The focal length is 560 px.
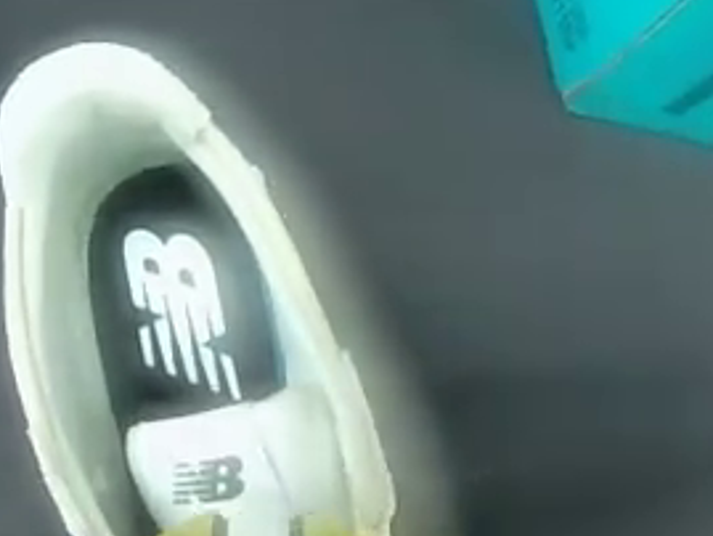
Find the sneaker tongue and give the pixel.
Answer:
(210, 465)

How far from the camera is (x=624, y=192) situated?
0.27 m

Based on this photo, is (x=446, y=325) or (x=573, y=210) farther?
(x=573, y=210)

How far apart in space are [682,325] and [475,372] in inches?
5.04

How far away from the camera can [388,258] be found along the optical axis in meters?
0.23

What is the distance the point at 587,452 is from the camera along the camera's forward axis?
237 millimetres

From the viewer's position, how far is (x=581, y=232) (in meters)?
0.26

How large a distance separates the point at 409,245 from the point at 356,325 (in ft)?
0.13

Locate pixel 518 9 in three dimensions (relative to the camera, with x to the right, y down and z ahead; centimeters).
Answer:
(9.1, -13.9, 27.2)

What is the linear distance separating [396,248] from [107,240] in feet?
0.38

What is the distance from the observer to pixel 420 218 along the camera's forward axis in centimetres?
23.8

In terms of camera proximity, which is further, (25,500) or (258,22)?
(258,22)

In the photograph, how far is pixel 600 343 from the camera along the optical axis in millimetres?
247

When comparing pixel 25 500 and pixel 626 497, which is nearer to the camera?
pixel 25 500

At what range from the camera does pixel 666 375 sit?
0.833ft

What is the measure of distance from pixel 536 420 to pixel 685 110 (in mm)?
175

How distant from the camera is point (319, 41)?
0.24 metres

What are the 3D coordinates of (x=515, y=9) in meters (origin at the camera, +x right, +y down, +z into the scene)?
(0.089, -0.138, 0.271)

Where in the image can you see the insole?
(181, 306)
